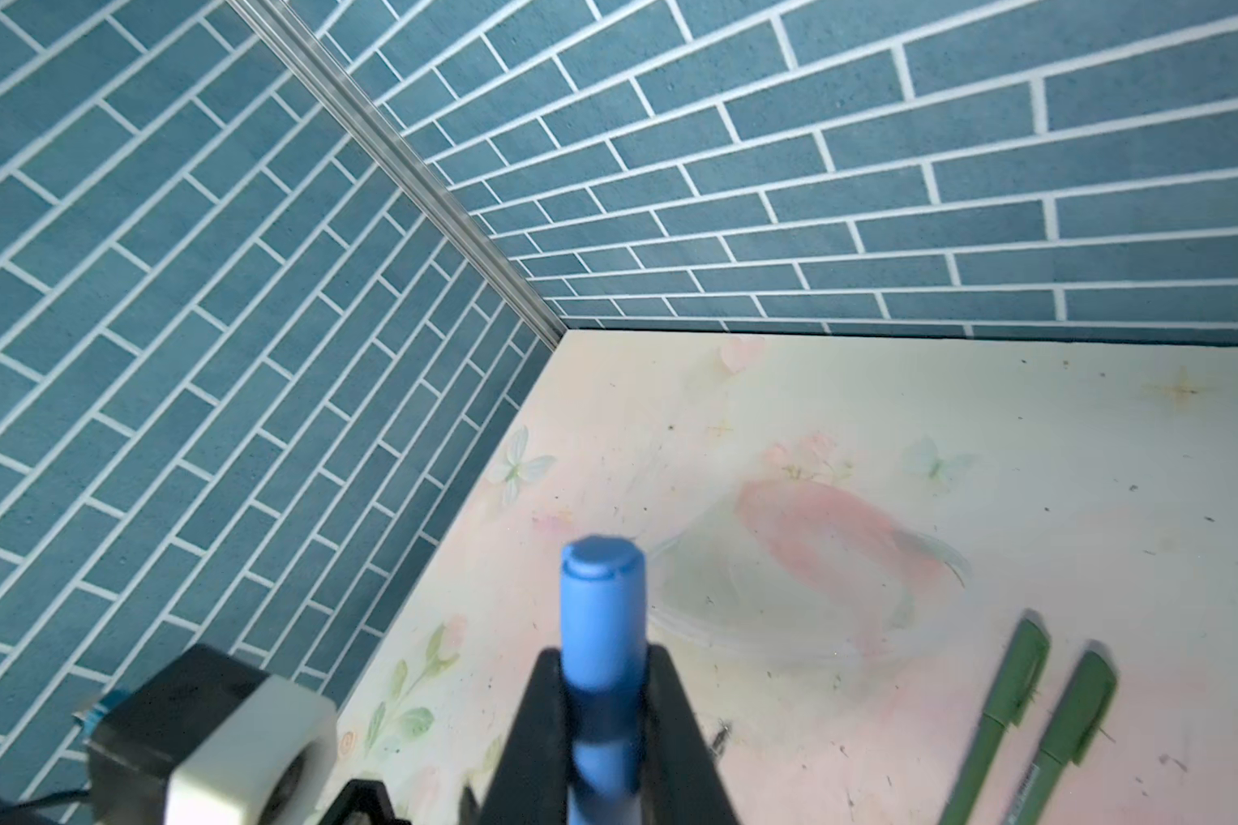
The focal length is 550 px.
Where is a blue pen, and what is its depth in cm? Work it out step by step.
Pixel: (602, 560)
Edges: (563, 680), (644, 680)
Size in the image = 644 - 563 = 81 px
Real size ~ 1.2 cm
Depth = focal length * real size / size in the image = 550 * 1.2 / 81 = 8.1 cm
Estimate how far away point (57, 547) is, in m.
0.506
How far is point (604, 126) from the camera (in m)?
0.492
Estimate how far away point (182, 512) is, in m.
0.570
